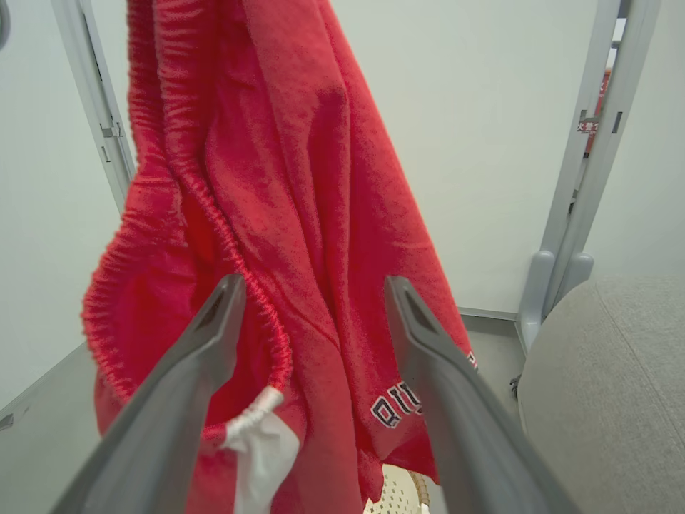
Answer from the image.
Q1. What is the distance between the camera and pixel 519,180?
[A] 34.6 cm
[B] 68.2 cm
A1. [B] 68.2 cm

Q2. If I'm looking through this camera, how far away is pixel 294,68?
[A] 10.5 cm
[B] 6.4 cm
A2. [A] 10.5 cm

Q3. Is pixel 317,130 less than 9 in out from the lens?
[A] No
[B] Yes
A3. [B] Yes

